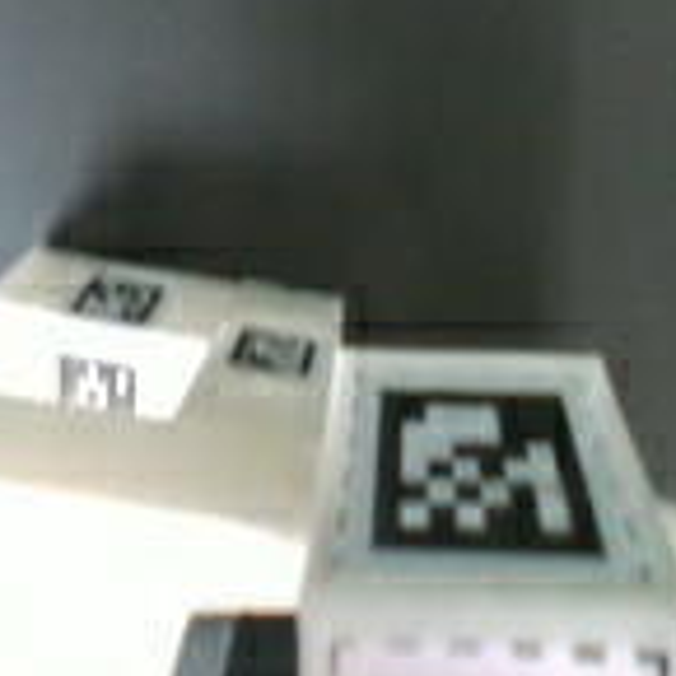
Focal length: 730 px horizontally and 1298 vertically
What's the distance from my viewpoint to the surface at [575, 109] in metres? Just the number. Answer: 0.209
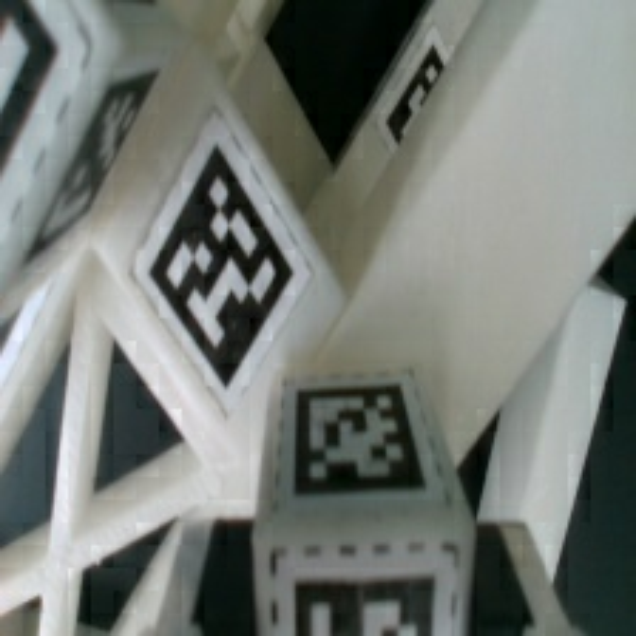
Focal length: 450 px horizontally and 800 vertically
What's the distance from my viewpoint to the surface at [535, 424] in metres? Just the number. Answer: 0.176
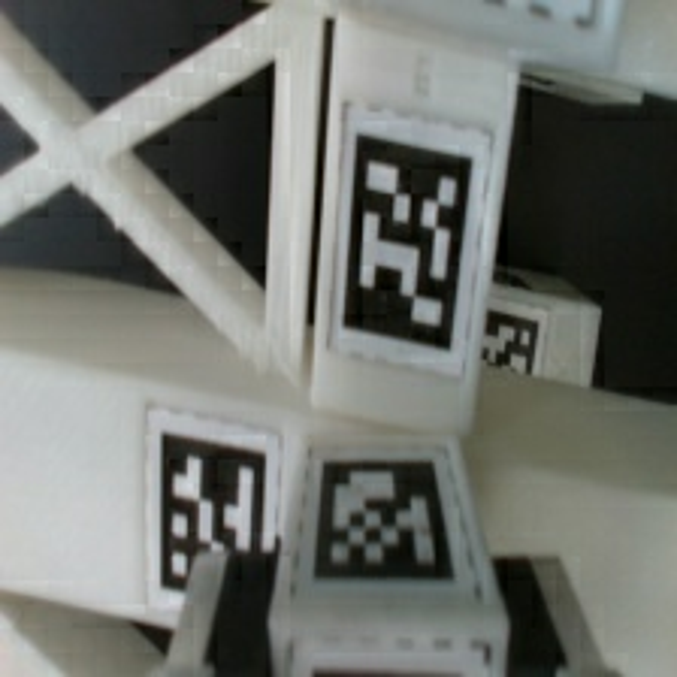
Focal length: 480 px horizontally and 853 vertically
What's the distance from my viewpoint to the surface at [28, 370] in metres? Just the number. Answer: 0.091
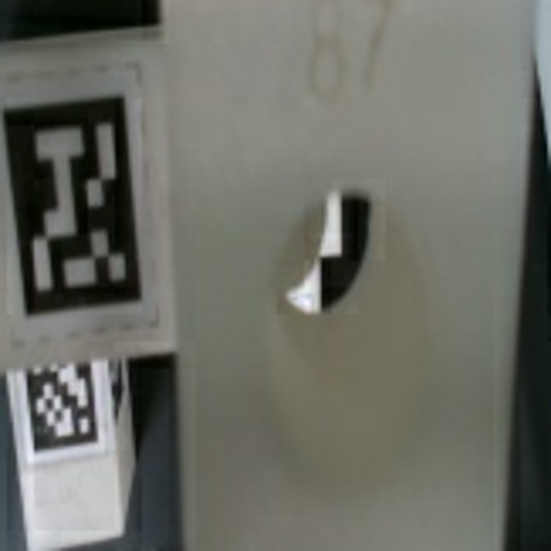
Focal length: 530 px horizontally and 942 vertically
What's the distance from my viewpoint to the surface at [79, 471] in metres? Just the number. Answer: 0.173
